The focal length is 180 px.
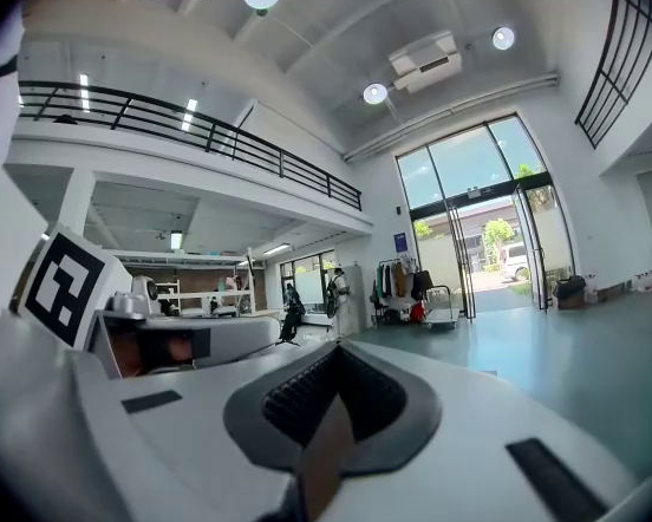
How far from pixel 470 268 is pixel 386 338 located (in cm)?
233.5

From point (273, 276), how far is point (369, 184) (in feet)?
14.858

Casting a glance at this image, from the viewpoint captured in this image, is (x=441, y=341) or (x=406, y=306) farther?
(x=406, y=306)

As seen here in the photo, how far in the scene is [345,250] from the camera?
4.921 meters

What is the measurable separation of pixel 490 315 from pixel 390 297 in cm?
214.0

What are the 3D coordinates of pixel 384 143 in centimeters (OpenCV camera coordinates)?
(145.1, -298.6, 383.7)

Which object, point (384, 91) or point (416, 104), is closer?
point (384, 91)

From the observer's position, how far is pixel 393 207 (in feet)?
13.176

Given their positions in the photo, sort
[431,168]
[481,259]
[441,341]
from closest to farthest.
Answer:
[441,341], [481,259], [431,168]

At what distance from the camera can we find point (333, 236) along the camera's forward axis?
16.937ft

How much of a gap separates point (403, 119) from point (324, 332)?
5821 millimetres

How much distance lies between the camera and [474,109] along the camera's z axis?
2.481m

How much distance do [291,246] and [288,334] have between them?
2124 millimetres

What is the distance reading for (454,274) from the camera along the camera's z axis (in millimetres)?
3292

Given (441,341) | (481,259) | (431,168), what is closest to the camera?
(441,341)

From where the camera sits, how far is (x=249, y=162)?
237.4 cm

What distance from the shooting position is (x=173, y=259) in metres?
1.604

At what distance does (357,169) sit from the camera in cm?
470.7

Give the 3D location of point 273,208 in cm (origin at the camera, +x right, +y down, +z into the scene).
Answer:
(-76.6, -75.4, 246.6)

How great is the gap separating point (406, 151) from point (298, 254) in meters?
4.650

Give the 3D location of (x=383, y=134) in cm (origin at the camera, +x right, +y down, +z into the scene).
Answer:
(137.0, -312.1, 363.6)

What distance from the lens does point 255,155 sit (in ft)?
7.928

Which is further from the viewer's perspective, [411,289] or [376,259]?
[376,259]
